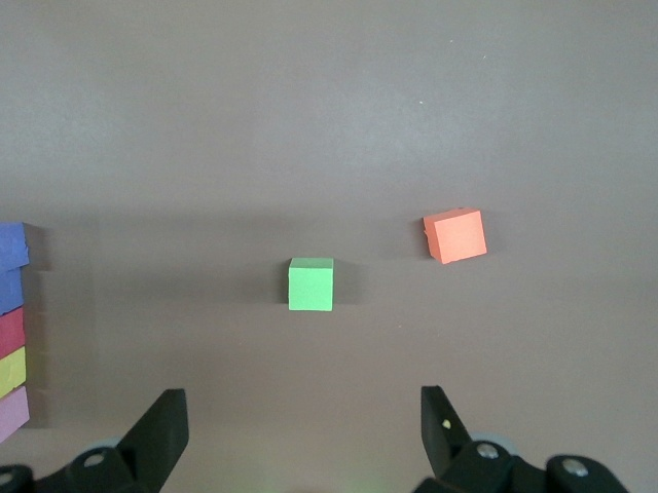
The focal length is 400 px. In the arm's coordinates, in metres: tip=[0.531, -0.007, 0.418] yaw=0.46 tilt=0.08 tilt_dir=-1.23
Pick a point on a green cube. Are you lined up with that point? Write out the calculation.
Green cube: pixel (309, 274)
Going straight down, the gripper lands at: (323, 233)
Gap right in the image ≈ -0.019 m
Gap up in the image ≈ -0.047 m
Image right, in the arm's axes = (cos(yaw), sin(yaw)) = (cos(0.46), sin(0.46)) = (0.896, 0.444)
Image up, in the arm's axes = (-sin(yaw), cos(yaw)) = (-0.444, 0.896)
Move = gap right · image right + gap up · image up = -0.019 · (0.896, 0.444) + (-0.047) · (-0.444, 0.896) = (0.004, -0.051) m
Target = tip + move = (0.531, -0.007) + (0.004, -0.051) = (0.535, -0.058) m
Length of the move = √(0.004² + (-0.051)²) = 0.051 m
Lined up (within 0.02 m)? 0.051 ≥ 0.02, so no
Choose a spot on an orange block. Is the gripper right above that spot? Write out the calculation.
Orange block: pixel (455, 233)
Going straight down, the gripper lands at: (323, 233)
Gap right in the image ≈ 0.174 m
Gap up in the image ≈ 0.006 m
Image right, in the arm's axes = (cos(yaw), sin(yaw)) = (cos(0.46), sin(0.46)) = (0.896, 0.444)
Image up, in the arm's axes = (-sin(yaw), cos(yaw)) = (-0.444, 0.896)
Move = gap right · image right + gap up · image up = 0.174 · (0.896, 0.444) + 0.006 · (-0.444, 0.896) = (0.153, 0.083) m
Target = tip + move = (0.531, -0.007) + (0.153, 0.083) = (0.684, 0.076) m
Length of the move = √(0.153² + 0.083²) = 0.174 m
Lined up (within 0.02 m)? 0.174 ≥ 0.02, so no
